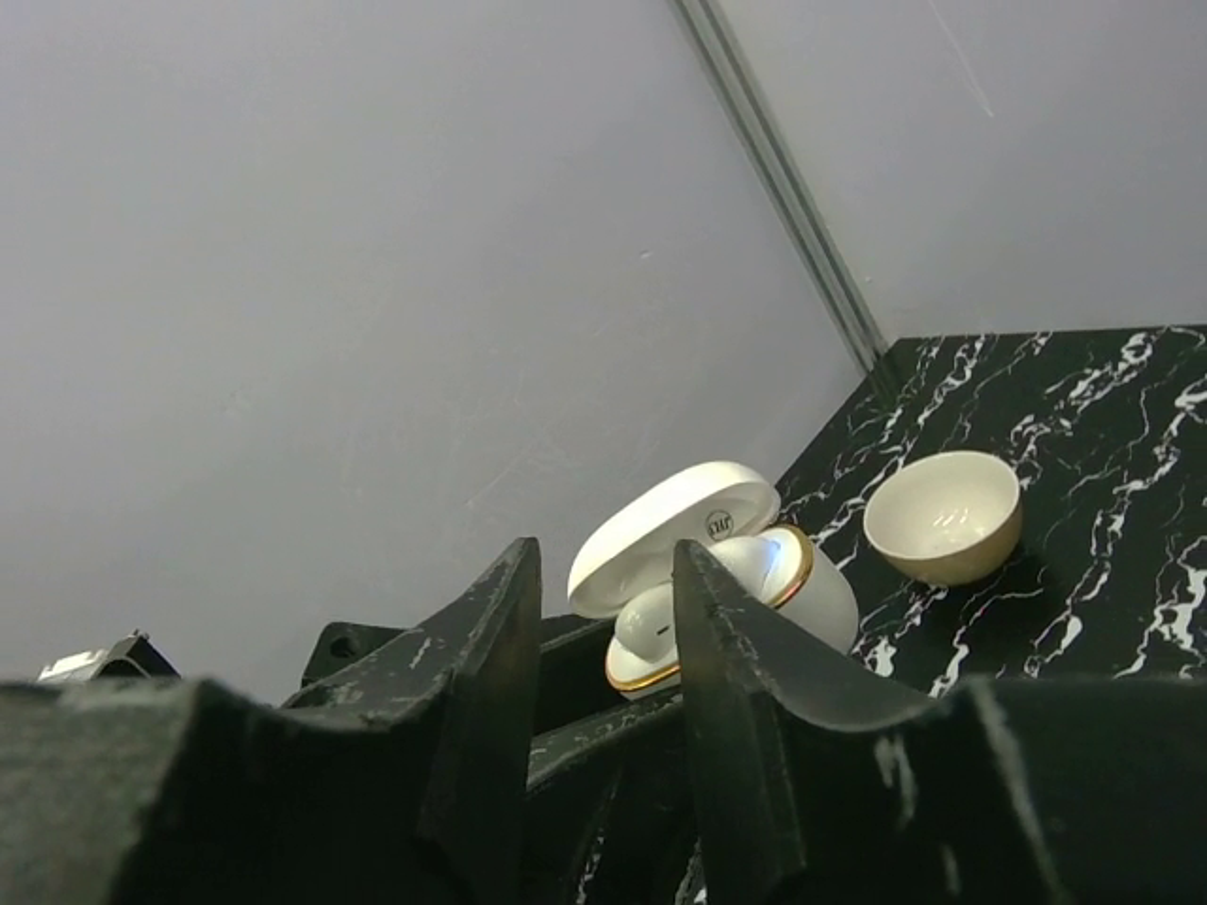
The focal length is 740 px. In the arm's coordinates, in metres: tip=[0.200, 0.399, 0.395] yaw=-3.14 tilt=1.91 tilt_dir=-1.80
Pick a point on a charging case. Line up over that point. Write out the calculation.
Charging case: at (719, 504)
Where the gripper would land: (653, 620)
Gap right in the image ~ 0.024 m
Gap up in the image ~ 0.007 m
Image right, in the arm's axes = (cos(yaw), sin(yaw)) = (cos(-3.14), sin(-3.14)) = (-1.000, -0.002)
Image up, in the arm's axes = (-sin(yaw), cos(yaw)) = (0.002, -1.000)
Move = gap right * image right + gap up * image up = 0.024 * (-1.000, -0.002) + 0.007 * (0.002, -1.000) = (-0.024, -0.007) m
New position = tip + move = (0.200, 0.399) + (-0.024, -0.007) = (0.176, 0.392) m
Length of the move = sqrt((-0.024)**2 + (-0.007)**2) = 0.025 m
Lined up to begin with (within 0.02 m)? 0.025 >= 0.02, so no
